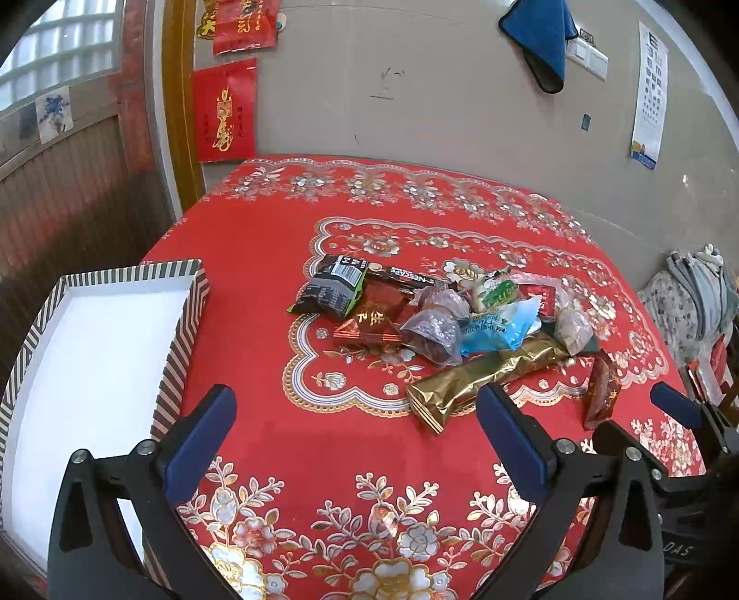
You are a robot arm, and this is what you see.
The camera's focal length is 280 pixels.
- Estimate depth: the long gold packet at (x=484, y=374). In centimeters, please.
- 20 cm
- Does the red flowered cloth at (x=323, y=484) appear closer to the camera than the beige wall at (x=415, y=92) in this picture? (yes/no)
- Yes
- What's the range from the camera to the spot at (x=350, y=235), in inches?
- 14 in
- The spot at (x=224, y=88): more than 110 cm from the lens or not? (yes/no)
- No
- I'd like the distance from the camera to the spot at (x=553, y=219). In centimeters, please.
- 52 cm
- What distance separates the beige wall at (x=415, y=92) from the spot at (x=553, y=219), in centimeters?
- 43 cm
